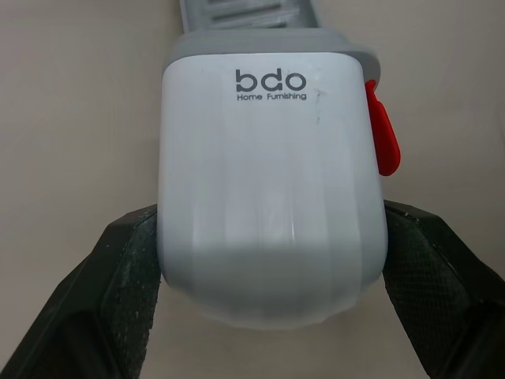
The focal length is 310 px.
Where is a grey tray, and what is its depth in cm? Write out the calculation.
Pixel: (200, 13)
Opposite edges: (181, 16), (318, 16)
Size in the image = 318 − 181 = 137 px
Physical size ≈ 6.1 cm
Depth = focal length × physical size ÷ size in the image = 310 × 6.1 ÷ 137 = 13.8 cm
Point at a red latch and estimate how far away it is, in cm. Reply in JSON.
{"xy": [388, 153], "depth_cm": 9.7}
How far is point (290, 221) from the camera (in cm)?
7.3
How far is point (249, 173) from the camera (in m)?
0.078
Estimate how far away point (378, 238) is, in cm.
7.5
